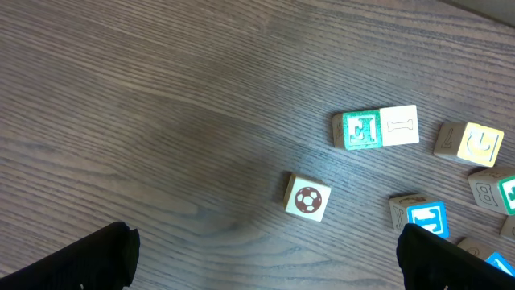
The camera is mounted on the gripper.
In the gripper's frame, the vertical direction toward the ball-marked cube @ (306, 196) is down.
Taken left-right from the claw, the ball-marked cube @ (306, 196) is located 1.6 in right.
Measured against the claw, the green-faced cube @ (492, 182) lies right.
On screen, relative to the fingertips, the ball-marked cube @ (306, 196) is higher.
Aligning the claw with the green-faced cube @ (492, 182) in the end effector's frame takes 7.6 in right and 1.9 in down.
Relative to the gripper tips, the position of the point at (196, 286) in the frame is lower.
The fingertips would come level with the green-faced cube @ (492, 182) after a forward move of 4.3 in.
